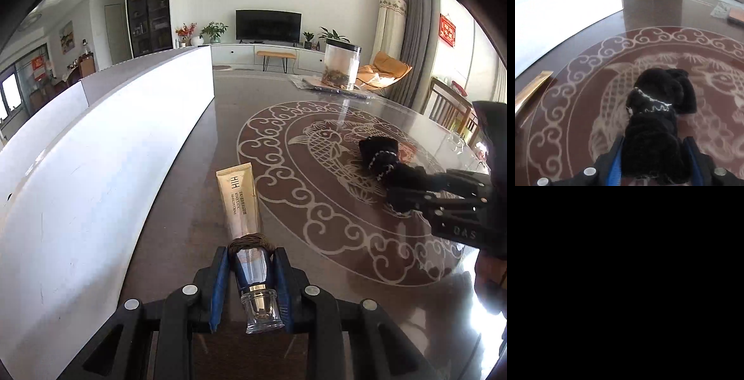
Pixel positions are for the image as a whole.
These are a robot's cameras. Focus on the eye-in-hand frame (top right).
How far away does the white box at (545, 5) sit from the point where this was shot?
7.8 inches.
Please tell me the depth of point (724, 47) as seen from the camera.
7.4 inches.
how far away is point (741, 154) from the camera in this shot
4.0 inches.
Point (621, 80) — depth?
6.7 inches.
